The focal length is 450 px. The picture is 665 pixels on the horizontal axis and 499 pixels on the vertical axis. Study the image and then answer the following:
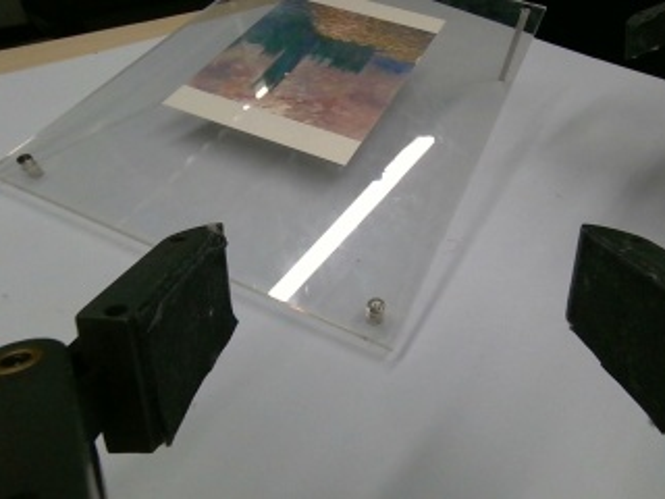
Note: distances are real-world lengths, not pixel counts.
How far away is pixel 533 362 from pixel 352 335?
8.4 centimetres

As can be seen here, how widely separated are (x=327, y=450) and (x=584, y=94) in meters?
0.416

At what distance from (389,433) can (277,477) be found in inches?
1.76

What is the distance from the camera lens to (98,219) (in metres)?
0.252

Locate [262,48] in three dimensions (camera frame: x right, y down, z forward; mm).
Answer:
(-49, -143, 326)

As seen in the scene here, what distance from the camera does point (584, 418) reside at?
18.1cm

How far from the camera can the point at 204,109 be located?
0.947ft

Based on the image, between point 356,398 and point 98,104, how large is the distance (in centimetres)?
28.5

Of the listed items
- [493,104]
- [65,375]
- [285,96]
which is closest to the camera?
[65,375]

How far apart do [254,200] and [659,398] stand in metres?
0.231

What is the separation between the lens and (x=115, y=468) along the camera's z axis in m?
0.164

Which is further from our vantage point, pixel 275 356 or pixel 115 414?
pixel 275 356

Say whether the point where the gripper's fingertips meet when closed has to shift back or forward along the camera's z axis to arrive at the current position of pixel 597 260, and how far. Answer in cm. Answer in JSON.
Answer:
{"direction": "back", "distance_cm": 2.4}

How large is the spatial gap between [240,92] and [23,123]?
0.479ft

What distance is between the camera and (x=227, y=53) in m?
0.324

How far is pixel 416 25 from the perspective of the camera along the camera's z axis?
345 mm

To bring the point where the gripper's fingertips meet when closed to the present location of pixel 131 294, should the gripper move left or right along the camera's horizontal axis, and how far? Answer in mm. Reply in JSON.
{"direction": "left", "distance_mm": 52}

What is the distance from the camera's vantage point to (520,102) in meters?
0.393

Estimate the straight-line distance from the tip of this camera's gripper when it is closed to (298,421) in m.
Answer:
0.099

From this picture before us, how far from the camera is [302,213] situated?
0.873 ft

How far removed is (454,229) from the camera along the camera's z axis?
26.3 centimetres

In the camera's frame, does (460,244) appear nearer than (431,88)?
Yes

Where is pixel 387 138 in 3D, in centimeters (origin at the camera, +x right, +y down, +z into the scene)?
(4.1, -8.2, 33.1)

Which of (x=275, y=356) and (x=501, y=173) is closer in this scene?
(x=275, y=356)

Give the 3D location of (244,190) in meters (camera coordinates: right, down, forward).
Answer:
(-0.052, -0.036, 0.277)

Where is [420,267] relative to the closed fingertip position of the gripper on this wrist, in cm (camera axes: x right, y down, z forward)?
(2.8, 0.7, 13.0)

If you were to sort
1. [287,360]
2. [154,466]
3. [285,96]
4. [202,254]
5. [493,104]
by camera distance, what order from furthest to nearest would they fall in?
[493,104]
[285,96]
[287,360]
[154,466]
[202,254]
